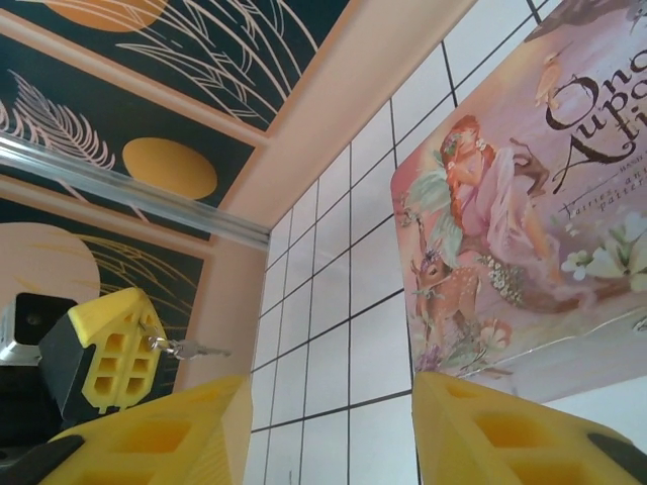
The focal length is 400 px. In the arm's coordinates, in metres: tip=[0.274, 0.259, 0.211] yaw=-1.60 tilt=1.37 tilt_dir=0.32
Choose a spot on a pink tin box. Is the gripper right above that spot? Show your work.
Pink tin box: pixel (526, 202)
Spot straight below the gripper: (621, 452)
Error right in the image ≈ 0.010 m, ignoring height (the point only appears left of the landing spot because of the viewpoint)
Error up in the image ≈ 0.113 m
Image right, in the arm's axes = (cos(yaw), sin(yaw)) = (cos(-1.60), sin(-1.60)) = (-0.029, -1.000)
Image up, in the arm's axes = (-sin(yaw), cos(yaw)) = (1.000, -0.029)
Move = error right · image right + error up · image up = 0.010 · (-0.029, -1.000) + 0.113 · (1.000, -0.029) = (0.113, -0.013) m
Target = tip + move = (0.274, 0.259) + (0.113, -0.013) = (0.387, 0.246) m
Distance to move = √(0.113² + (-0.013)²) = 0.114 m
Lined up (within 0.02 m)? 0.114 ≥ 0.02, so no
